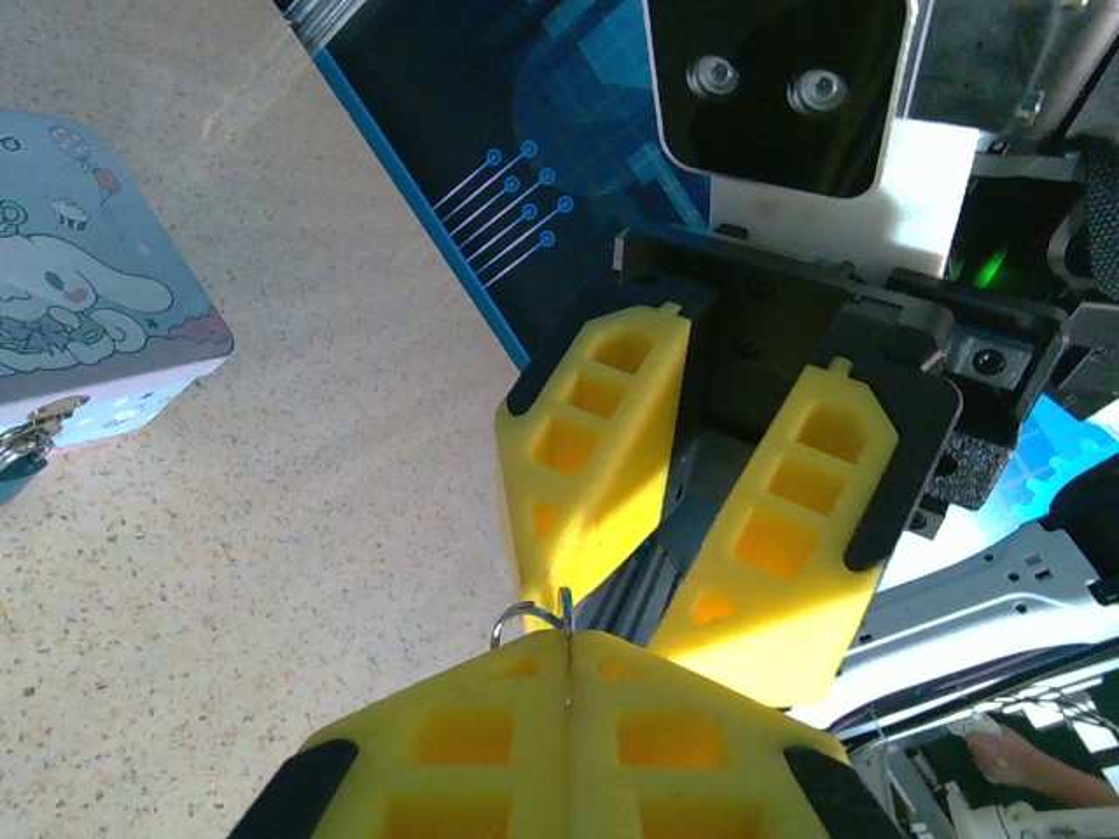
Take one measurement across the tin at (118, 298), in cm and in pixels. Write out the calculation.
Real size: about 12.8 cm
Opposite edges: (118, 159), (118, 434)
Size in the image = 434 - 159 = 275 px
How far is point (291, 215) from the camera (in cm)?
54.6
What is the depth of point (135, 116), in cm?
45.8
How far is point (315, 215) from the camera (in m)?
0.575
